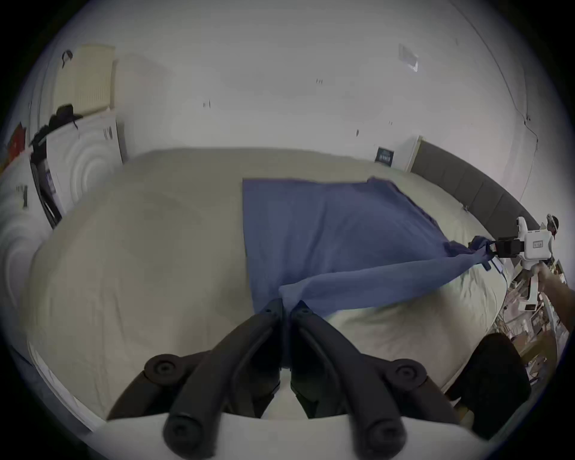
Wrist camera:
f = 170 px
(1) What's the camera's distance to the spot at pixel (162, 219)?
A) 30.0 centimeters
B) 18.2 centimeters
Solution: A) 30.0 centimeters
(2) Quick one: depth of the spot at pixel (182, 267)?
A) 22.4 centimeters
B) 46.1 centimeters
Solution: A) 22.4 centimeters
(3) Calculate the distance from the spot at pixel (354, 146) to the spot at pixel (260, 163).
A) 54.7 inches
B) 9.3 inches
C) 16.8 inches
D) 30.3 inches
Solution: D) 30.3 inches
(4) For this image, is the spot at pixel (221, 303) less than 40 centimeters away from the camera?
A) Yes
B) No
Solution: A) Yes
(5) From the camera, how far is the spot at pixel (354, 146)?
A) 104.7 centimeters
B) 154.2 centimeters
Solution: A) 104.7 centimeters
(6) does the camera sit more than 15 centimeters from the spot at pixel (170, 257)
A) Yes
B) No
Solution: A) Yes
